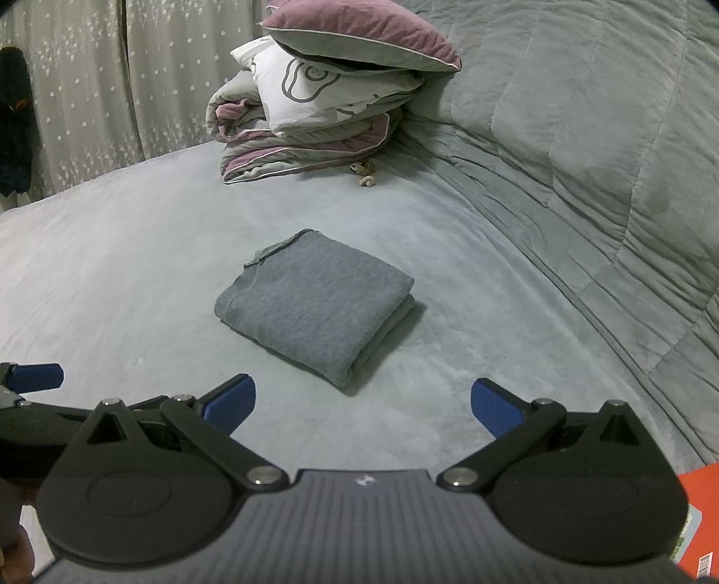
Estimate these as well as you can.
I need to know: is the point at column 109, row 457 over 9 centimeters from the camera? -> no
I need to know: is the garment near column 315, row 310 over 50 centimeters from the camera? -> no
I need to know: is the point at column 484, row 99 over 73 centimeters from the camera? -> no
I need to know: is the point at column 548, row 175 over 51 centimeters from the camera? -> no
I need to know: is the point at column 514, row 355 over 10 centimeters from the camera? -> yes
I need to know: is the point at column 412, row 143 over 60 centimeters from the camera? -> yes
